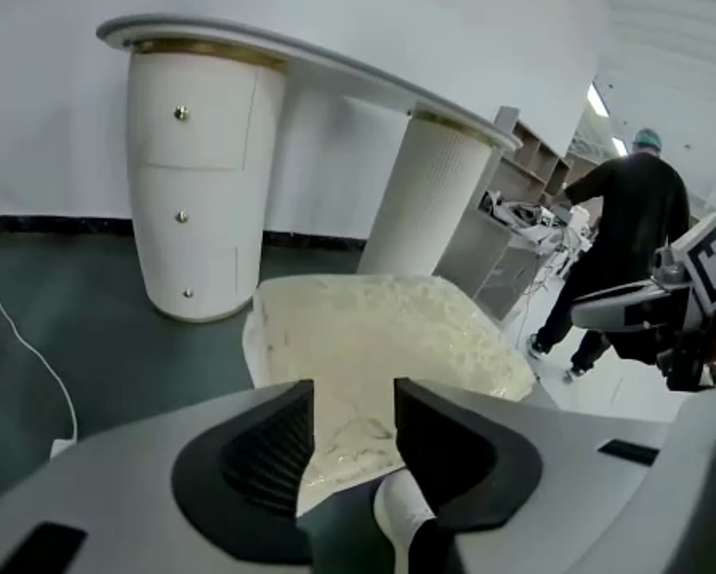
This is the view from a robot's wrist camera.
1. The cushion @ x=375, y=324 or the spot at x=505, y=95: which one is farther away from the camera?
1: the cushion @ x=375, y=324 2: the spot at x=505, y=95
2
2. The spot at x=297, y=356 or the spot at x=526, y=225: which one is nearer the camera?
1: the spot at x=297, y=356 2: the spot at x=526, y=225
1
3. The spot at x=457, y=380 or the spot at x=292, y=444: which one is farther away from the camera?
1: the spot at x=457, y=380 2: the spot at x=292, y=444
1
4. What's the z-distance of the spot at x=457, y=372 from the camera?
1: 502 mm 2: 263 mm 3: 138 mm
2
